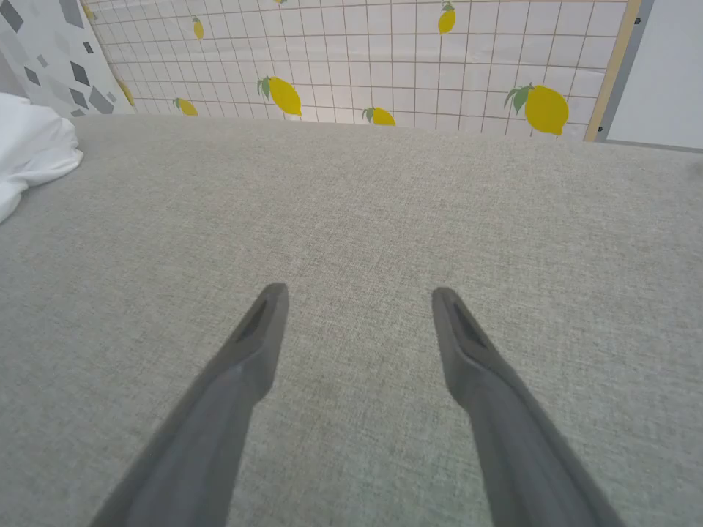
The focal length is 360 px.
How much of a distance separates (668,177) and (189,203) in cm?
30.1

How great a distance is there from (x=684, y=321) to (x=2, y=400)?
0.270 metres

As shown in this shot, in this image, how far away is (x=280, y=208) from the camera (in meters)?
0.220

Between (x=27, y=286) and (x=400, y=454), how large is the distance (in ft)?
0.691

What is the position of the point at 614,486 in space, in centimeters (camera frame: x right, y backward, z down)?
(7.6, -10.2, 6.4)

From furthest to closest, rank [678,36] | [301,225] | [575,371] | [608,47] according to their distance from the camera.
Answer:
[678,36], [608,47], [301,225], [575,371]

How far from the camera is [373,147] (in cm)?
27.7

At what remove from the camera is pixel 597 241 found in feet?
0.577

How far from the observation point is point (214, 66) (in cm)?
88.5

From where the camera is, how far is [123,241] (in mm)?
210

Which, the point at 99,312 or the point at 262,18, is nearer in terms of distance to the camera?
the point at 99,312

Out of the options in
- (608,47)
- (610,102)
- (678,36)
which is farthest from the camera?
(610,102)

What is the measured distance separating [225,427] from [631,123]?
1.009 m

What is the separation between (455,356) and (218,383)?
5.4cm

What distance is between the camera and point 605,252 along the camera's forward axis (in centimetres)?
17.0

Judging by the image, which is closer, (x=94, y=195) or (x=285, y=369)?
(x=285, y=369)

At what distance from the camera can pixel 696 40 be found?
0.645 m

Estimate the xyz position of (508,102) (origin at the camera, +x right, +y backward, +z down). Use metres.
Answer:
(0.300, -0.686, -0.308)

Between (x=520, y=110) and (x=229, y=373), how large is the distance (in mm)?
771

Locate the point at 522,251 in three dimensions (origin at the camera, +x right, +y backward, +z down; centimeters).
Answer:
(8.2, -17.4, -0.6)

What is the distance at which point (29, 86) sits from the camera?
3.887 feet

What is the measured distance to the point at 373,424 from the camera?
0.394 ft
